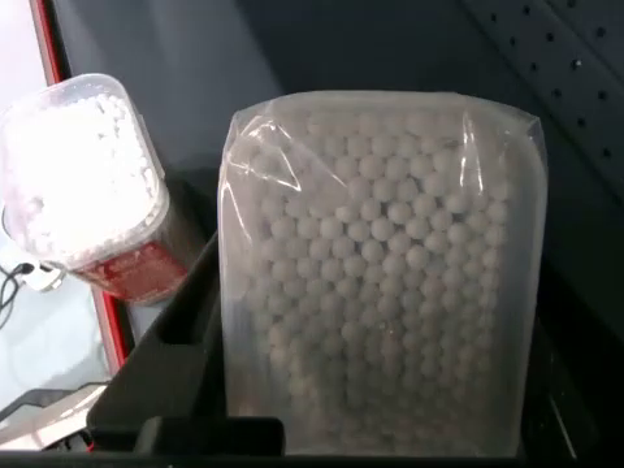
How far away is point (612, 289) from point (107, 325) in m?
0.281

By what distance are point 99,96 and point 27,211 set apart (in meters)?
0.062

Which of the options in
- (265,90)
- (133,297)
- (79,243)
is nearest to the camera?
(79,243)

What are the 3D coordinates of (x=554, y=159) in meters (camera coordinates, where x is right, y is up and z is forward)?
(0.151, 0.046, 0.260)

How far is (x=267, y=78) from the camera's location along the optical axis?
318 mm

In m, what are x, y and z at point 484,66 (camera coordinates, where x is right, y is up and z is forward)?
(0.122, 0.118, 0.298)

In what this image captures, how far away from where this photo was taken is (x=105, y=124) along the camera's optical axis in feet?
0.676

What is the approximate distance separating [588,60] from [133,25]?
324 mm

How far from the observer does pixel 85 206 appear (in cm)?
18.7

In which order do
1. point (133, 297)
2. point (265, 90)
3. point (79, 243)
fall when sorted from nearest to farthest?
point (79, 243)
point (133, 297)
point (265, 90)

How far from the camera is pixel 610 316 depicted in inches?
8.84

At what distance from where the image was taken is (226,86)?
317 mm

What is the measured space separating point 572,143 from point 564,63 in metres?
0.047

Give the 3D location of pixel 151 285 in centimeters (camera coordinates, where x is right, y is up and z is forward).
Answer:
(-8.2, -2.6, 22.6)

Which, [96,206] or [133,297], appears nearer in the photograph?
[96,206]

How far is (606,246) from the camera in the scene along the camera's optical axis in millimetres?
234

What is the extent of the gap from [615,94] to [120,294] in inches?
10.88

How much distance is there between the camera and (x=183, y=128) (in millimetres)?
303

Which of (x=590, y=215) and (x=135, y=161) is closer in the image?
(x=135, y=161)

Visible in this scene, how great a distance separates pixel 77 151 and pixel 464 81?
247mm

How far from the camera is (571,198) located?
0.813ft

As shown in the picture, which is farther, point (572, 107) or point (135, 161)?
point (572, 107)

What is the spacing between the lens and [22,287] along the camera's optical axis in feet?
3.660
